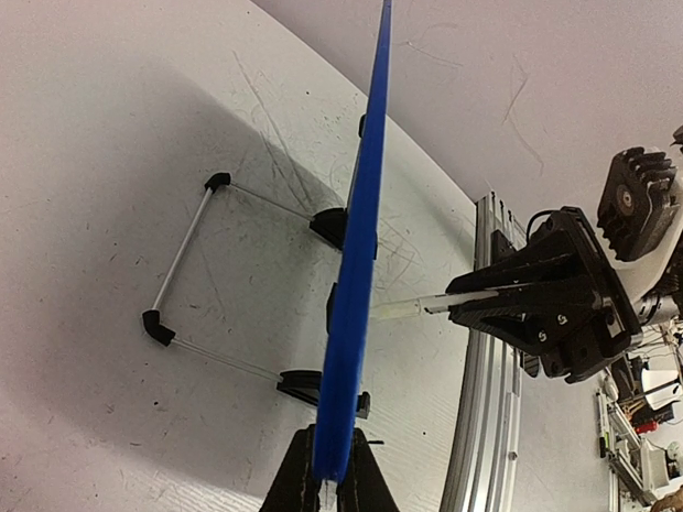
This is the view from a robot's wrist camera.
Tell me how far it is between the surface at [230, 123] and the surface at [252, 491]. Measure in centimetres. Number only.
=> 32.8
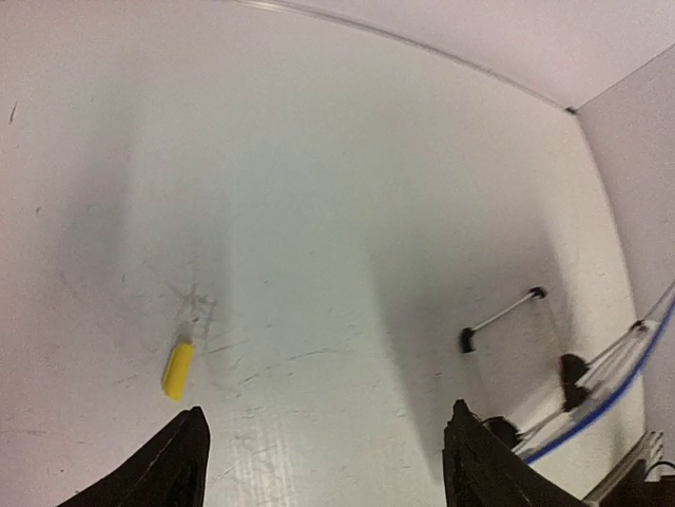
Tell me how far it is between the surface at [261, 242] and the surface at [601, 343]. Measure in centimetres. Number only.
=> 54.7
